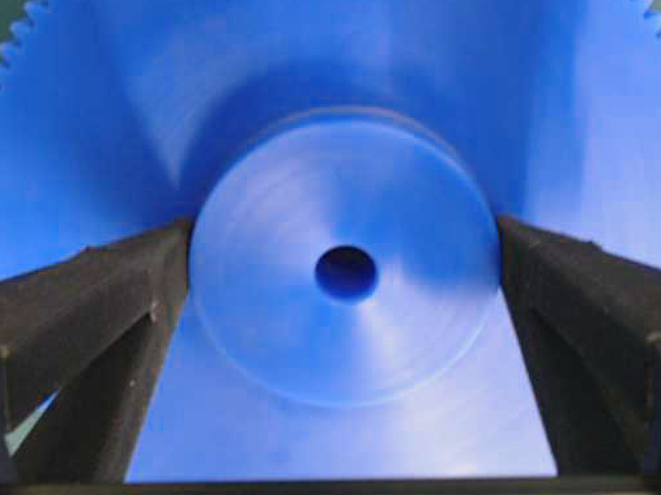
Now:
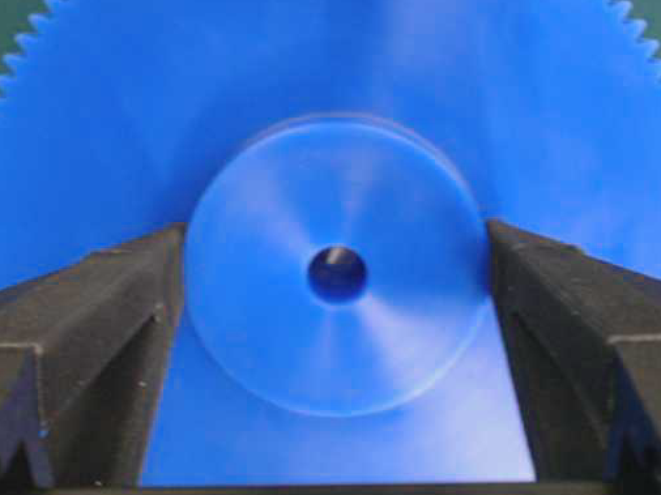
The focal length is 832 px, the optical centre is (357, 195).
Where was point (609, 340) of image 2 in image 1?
on the gripper
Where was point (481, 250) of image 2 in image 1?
moved
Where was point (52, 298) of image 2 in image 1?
on the gripper
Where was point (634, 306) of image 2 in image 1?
on the gripper
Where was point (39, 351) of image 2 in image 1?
on the gripper
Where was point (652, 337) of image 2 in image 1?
on the gripper
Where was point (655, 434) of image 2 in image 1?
on the gripper
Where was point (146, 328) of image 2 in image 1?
on the gripper
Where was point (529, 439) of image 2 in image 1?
on the gripper
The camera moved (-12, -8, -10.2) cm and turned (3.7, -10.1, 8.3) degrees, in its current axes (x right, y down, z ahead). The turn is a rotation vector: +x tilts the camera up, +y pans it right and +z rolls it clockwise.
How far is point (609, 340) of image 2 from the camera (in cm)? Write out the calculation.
Same point in image 1: it moves with the camera, so can't triangulate
Estimated depth ≈ 9.9 cm
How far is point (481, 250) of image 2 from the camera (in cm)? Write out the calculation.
Same point in image 1: it moved, so can't triangulate
Estimated depth ≈ 16.2 cm
